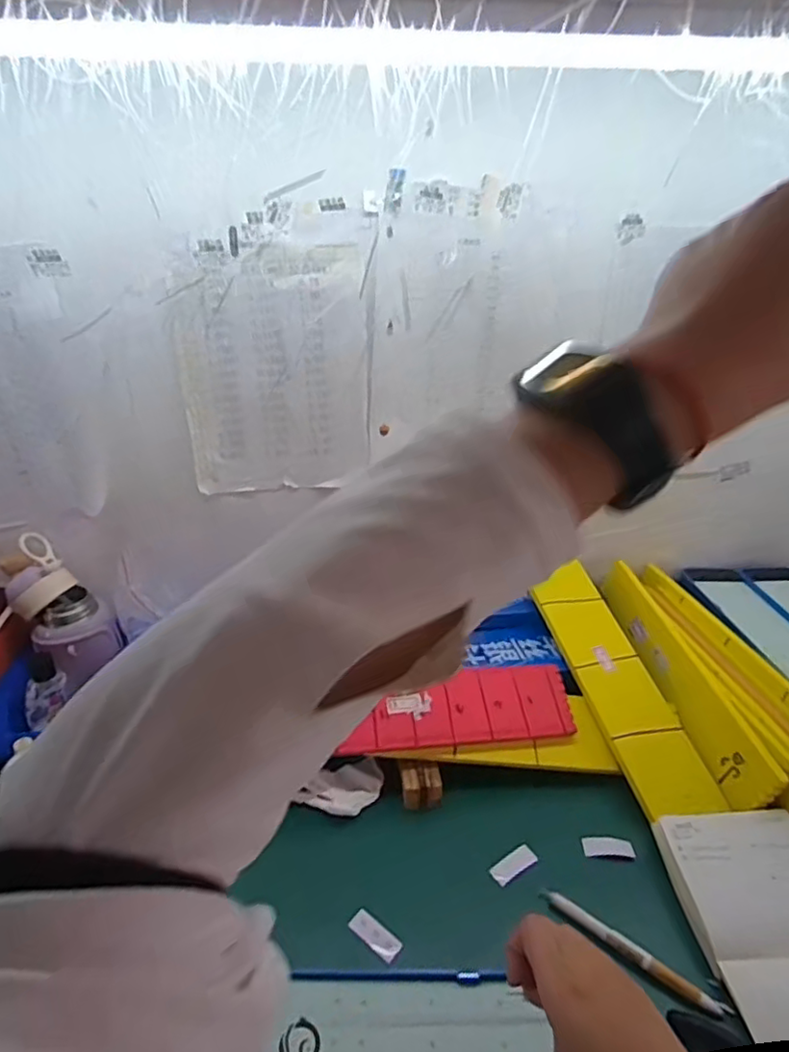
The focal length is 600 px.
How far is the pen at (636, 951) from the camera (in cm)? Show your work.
Opposite edges: (542, 892), (727, 1017)
Actual size parallel to the image plane ≈ 18.2 cm
Size in the image = √((727 - 542)² + (1017 - 892)²) = 223 px
Depth = focal length · actual size / size in the image = 600 · 18.2 / 223 = 49.0 cm
